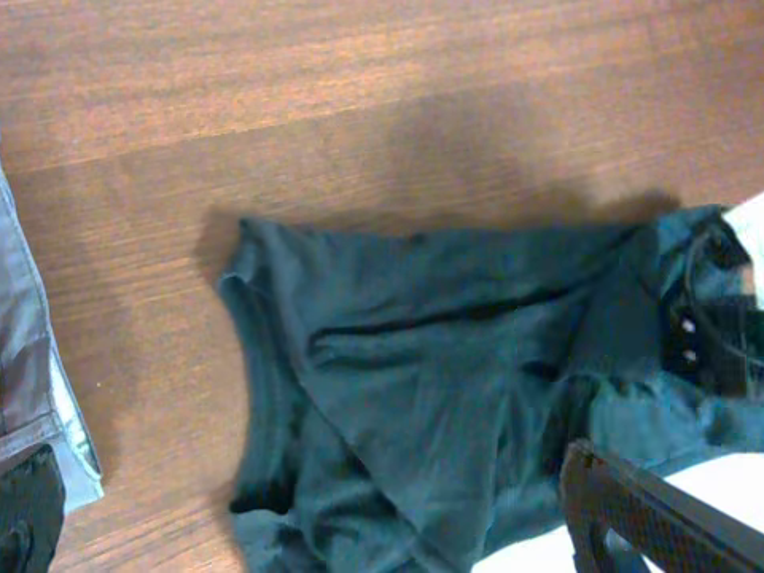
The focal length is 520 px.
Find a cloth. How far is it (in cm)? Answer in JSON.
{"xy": [452, 349], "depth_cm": 38.5}
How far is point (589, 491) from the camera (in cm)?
8.6
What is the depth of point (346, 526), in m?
0.349
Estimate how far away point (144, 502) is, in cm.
33.5
